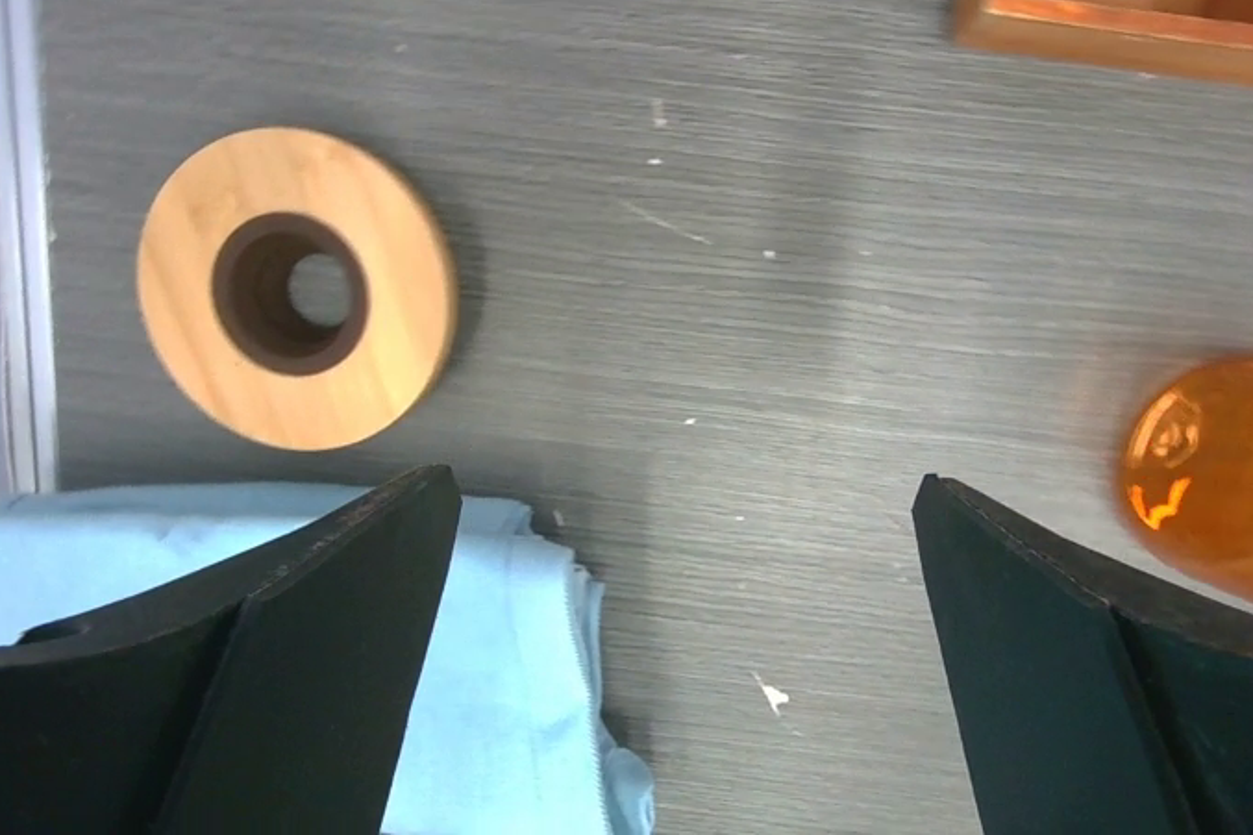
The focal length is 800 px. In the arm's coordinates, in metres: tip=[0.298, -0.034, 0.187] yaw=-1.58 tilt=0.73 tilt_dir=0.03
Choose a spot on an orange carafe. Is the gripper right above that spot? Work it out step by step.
Orange carafe: at (1242, 465)
Going straight down, the gripper lands at: (705, 377)
Offset right in the picture ≈ 0.174 m
Offset up in the picture ≈ -0.020 m
Picture right, in the arm's axes = (cos(yaw), sin(yaw)) = (cos(-1.58), sin(-1.58)) = (-0.009, -1.000)
Picture up, in the arm's axes = (-sin(yaw), cos(yaw)) = (1.000, -0.009)
Move = offset right × picture right + offset up × picture up = 0.174 × (-0.009, -1.000) + (-0.020) × (1.000, -0.009) = (-0.022, -0.174) m
Goal = tip + move = (0.298, -0.034) + (-0.022, -0.174) = (0.276, -0.208) m
Length of the move = √((-0.022)² + (-0.174)²) = 0.175 m
Lined up (within 0.02 m)? 0.175 ≥ 0.02, so no
